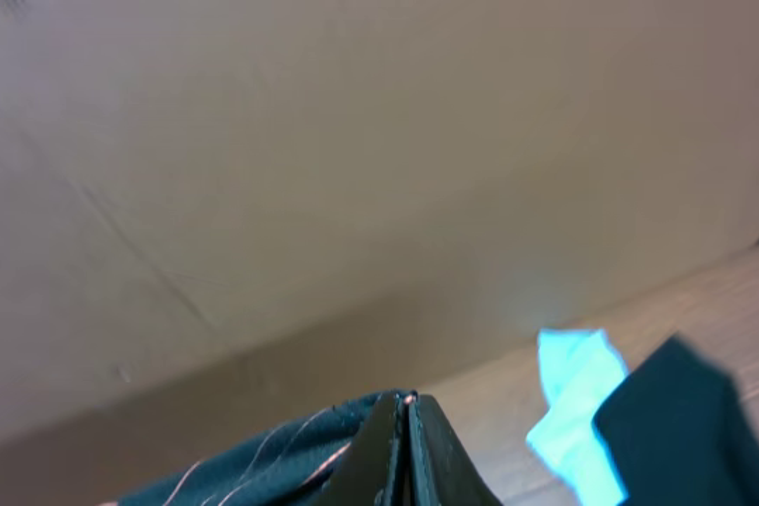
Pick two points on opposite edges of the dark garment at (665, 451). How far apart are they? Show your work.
Physical size: about 14.7 cm
Endpoints: (621, 474), (743, 414)
Size in the image = sqrt((743 - 621)^2 + (474 - 414)^2) = 136 px
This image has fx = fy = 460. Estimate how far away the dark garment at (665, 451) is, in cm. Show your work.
Depth = focal length * physical size / size in the image = 460 * 14.7 / 136 = 49.7 cm
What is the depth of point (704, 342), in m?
0.553
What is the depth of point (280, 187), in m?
0.360
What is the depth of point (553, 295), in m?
0.565
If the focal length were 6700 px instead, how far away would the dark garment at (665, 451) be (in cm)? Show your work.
Depth = focal length * physical size / size in the image = 6700 * 14.7 / 136 = 724.2 cm
